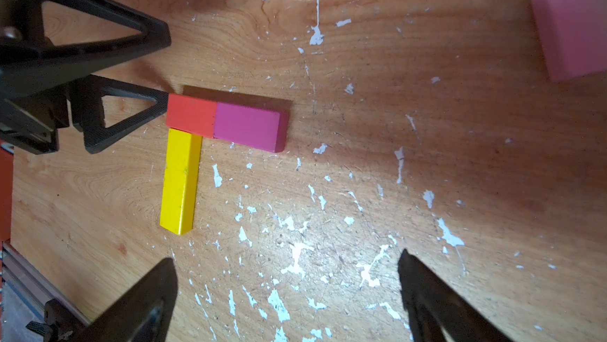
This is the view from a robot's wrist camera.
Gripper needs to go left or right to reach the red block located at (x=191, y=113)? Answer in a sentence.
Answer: Relative to my fingers, the red block located at (x=191, y=113) is on my left.
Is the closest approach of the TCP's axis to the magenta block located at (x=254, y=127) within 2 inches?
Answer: yep
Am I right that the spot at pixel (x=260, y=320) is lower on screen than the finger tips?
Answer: Yep.
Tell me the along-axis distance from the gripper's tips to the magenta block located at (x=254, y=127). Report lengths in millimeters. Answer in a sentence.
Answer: Depth-wise, along the approach, the magenta block located at (x=254, y=127) lies in front of the fingers by 102 millimeters.
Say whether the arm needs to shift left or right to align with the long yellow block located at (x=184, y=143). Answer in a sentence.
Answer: With the gripper as reference, the long yellow block located at (x=184, y=143) sits to the left.
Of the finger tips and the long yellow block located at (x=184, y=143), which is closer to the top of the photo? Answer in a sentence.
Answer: The long yellow block located at (x=184, y=143) is nearer the top of the photo than the finger tips.
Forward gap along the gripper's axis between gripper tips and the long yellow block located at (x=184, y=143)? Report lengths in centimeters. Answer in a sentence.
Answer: Along the tool axis, the long yellow block located at (x=184, y=143) sits beyond the tool tip by 12.9 centimeters.
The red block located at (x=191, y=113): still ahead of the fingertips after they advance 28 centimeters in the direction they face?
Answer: nope
